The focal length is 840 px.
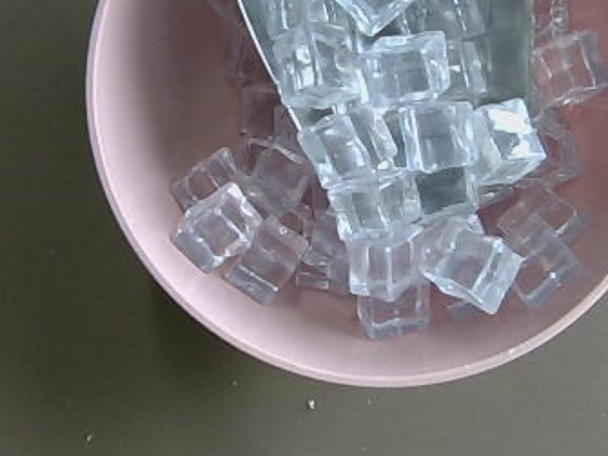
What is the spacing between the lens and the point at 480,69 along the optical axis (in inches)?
11.43

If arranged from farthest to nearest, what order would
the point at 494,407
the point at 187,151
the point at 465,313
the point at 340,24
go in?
1. the point at 494,407
2. the point at 187,151
3. the point at 465,313
4. the point at 340,24

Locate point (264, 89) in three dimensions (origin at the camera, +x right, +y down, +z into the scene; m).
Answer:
(-0.017, -0.057, 0.347)

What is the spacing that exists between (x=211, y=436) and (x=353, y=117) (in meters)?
0.17

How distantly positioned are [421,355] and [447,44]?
109mm

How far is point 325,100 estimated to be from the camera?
286 mm

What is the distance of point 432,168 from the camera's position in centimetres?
28.2

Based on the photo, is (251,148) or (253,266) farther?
(251,148)

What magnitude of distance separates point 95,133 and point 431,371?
0.14m

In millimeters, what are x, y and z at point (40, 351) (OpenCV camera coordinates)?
(-116, 54, 378)

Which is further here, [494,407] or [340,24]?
[494,407]

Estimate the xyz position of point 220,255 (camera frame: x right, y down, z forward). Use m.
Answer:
(-0.031, 0.010, 0.310)

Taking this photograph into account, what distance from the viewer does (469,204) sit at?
11.77 inches

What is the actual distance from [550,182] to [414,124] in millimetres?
79

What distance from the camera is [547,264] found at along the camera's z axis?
298 millimetres

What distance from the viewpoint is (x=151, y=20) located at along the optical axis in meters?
0.31

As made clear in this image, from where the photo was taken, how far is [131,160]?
0.30 m

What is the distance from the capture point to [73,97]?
37.7cm

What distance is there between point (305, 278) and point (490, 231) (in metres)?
0.07

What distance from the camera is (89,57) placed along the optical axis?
0.28 meters

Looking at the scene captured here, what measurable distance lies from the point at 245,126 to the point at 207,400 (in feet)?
0.40

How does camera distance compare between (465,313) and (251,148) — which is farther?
(251,148)

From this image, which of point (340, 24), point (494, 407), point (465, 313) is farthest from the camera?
point (494, 407)
